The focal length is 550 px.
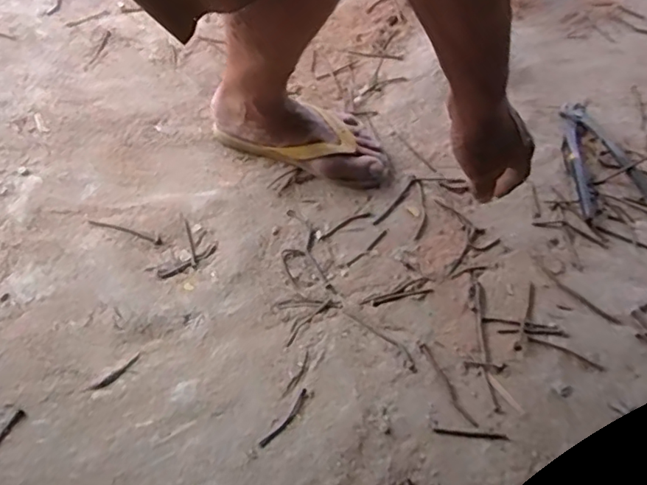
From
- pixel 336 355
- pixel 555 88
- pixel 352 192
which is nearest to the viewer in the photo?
pixel 336 355

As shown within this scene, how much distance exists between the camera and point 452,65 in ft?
1.404

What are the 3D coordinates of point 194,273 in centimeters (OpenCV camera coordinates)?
(-15.0, 3.7, 64.5)

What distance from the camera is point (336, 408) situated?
55.8cm

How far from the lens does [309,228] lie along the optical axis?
0.690m

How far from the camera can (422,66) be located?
33.45 inches

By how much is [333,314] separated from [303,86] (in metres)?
0.390

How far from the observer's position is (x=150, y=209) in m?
0.696

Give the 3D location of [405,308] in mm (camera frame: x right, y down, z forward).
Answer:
(95, 76, 635)

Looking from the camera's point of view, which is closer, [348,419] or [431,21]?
[431,21]

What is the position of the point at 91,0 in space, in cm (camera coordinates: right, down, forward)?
(-40.7, -42.4, 96.5)

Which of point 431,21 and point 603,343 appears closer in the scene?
point 431,21

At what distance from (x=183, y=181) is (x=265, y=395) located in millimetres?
311

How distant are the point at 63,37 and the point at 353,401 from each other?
756 millimetres

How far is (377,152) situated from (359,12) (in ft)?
1.081

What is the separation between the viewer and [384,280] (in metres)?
0.656

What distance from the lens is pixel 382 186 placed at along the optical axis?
0.735 metres

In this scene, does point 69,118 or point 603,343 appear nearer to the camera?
point 603,343

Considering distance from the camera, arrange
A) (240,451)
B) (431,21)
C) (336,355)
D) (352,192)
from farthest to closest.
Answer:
(352,192)
(336,355)
(240,451)
(431,21)

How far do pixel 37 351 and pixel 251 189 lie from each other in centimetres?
31.1

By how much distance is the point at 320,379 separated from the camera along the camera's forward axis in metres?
0.578

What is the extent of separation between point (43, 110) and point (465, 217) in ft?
2.012

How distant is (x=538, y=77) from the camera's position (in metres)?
0.868
